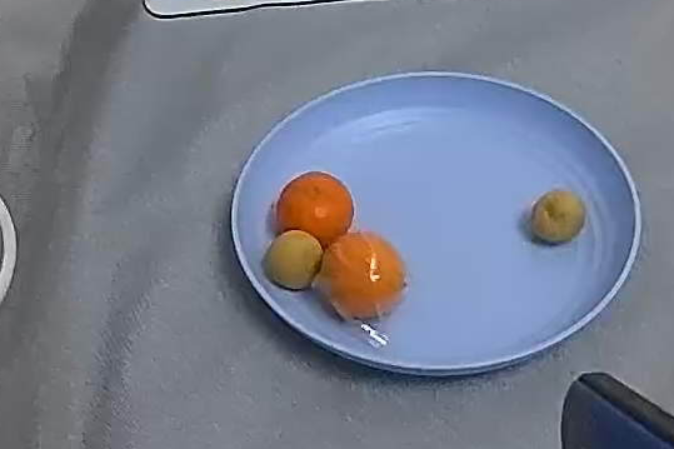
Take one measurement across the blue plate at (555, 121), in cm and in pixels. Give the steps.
True span: about 20.1 cm
Edge pixels: (229, 225), (643, 225)
Apparent span = 643 - 229 = 414 px
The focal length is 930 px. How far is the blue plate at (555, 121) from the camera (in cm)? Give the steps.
Depth = focal length * true span / apparent span = 930 * 20.1 / 414 = 45.2 cm
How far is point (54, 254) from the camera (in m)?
0.449
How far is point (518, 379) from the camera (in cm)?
39.0
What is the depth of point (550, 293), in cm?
41.7
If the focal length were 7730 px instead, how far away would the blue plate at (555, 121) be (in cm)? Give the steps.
Depth = focal length * true span / apparent span = 7730 * 20.1 / 414 = 375.3 cm
